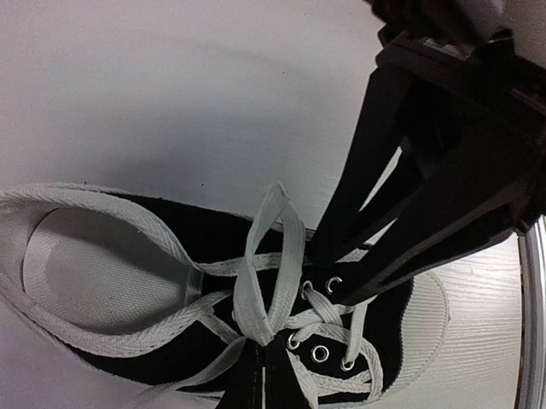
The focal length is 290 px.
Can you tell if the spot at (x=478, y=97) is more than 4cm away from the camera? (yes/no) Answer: yes
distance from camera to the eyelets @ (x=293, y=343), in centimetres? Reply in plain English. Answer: The distance between the lens and the eyelets @ (x=293, y=343) is 11.3cm.
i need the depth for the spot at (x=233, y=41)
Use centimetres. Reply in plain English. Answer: From where the picture was taken, the spot at (x=233, y=41) is about 22.6cm away.
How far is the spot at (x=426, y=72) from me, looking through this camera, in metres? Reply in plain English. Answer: Looking through the camera, the spot at (x=426, y=72) is about 0.079m away.
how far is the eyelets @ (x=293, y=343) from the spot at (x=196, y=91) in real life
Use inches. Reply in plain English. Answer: The 3D distance between the spot at (x=196, y=91) and the eyelets @ (x=293, y=343) comes to 6.9in.
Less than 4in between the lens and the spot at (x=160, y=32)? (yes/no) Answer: no
